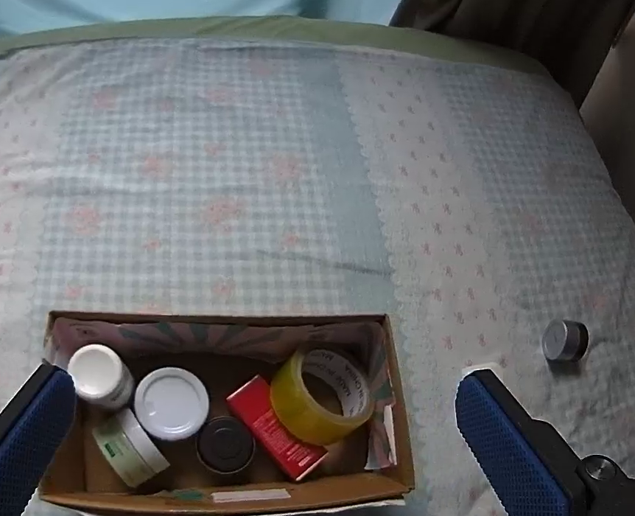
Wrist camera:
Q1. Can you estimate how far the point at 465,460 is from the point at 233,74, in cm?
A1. 62 centimetres.

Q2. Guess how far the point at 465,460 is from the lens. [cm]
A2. 46 centimetres.

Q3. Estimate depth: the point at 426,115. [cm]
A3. 68 centimetres.

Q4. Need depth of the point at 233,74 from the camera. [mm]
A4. 649 millimetres.

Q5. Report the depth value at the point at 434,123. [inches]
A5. 27 inches.

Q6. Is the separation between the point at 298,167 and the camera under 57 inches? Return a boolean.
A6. True

